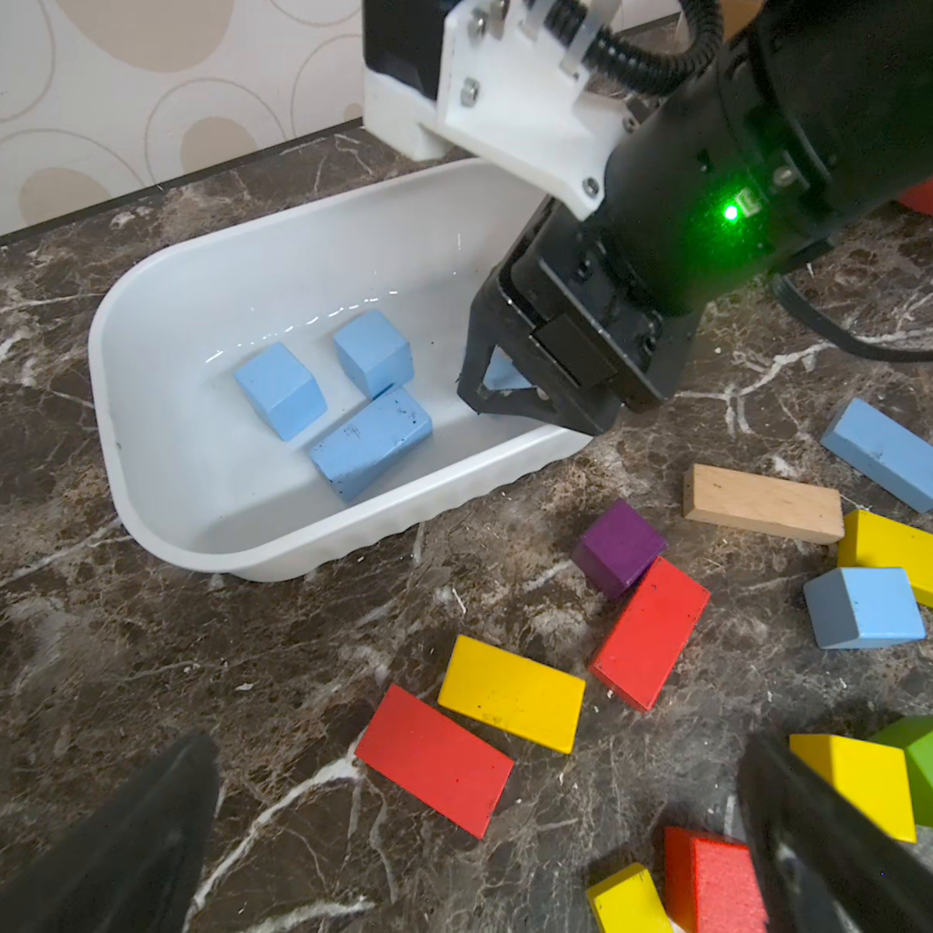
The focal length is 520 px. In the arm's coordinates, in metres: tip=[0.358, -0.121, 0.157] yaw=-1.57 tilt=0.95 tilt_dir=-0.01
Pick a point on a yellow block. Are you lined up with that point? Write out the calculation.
Yellow block: pixel (508, 691)
Where the gripper would land if it went straight down: (475, 757)
Gap right in the picture ≈ 0.014 m
Gap up in the picture ≈ 0.024 m
Picture right, in the arm's axes = (cos(yaw), sin(yaw)) = (cos(-1.57), sin(-1.57)) = (0.001, -1.000)
Picture up, in the arm's axes = (-sin(yaw), cos(yaw)) = (1.000, 0.001)
Move = gap right * picture right + gap up * picture up = 0.014 * (0.001, -1.000) + 0.024 * (1.000, 0.001) = (0.024, -0.014) m
Target = tip + move = (0.358, -0.121) + (0.024, -0.014) = (0.382, -0.135) m
Length of the move = sqrt(0.024^2 + (-0.014)^2) = 0.028 m
Lined up (within 0.02 m)? 0.028 >= 0.02, so no
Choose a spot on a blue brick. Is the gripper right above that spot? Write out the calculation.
Blue brick: pixel (885, 452)
Where the gripper would land if it went straight down: (475, 757)
Gap right in the picture ≈ 0.220 m
Gap up in the picture ≈ 0.135 m
Picture right, in the arm's axes = (cos(yaw), sin(yaw)) = (cos(-1.57), sin(-1.57)) = (0.001, -1.000)
Picture up, in the arm's axes = (-sin(yaw), cos(yaw)) = (1.000, 0.001)
Move = gap right * picture right + gap up * picture up = 0.220 * (0.001, -1.000) + 0.135 * (1.000, 0.001) = (0.135, -0.220) m
Target = tip + move = (0.358, -0.121) + (0.135, -0.220) = (0.493, -0.341) m
Length of the move = sqrt(0.135^2 + (-0.220)^2) = 0.258 m
Lined up (within 0.02 m)? 0.258 >= 0.02, so no
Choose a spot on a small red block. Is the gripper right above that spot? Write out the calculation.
Small red block: pixel (440, 763)
Where the gripper would land if it went straight down: (475, 757)
Gap right in the picture ≈ -0.014 m
Gap up in the picture ≈ -0.002 m
Picture right, in the arm's axes = (cos(yaw), sin(yaw)) = (cos(-1.57), sin(-1.57)) = (0.001, -1.000)
Picture up, in the arm's axes = (-sin(yaw), cos(yaw)) = (1.000, 0.001)
Move = gap right * picture right + gap up * picture up = -0.014 * (0.001, -1.000) + (-0.002) * (1.000, 0.001) = (-0.002, 0.014) m
Target = tip + move = (0.358, -0.121) + (-0.002, 0.014) = (0.356, -0.107) m
Length of the move = sqrt((-0.002)^2 + 0.014^2) = 0.014 m
Lined up (within 0.02 m)? 0.014 < 0.02, so yes
